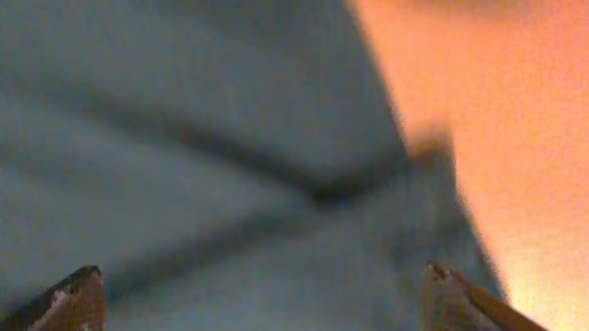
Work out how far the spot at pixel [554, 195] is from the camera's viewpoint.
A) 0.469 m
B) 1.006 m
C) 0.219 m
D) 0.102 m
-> C
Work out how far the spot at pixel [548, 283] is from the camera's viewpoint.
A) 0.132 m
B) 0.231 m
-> B
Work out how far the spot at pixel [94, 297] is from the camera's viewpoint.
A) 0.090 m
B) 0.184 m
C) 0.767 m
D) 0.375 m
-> A
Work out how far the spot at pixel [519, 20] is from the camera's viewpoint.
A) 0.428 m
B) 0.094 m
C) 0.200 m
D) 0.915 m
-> C
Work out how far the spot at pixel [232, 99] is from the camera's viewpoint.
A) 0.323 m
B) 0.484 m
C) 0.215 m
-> C
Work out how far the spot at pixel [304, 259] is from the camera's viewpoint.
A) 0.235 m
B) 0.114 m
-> A
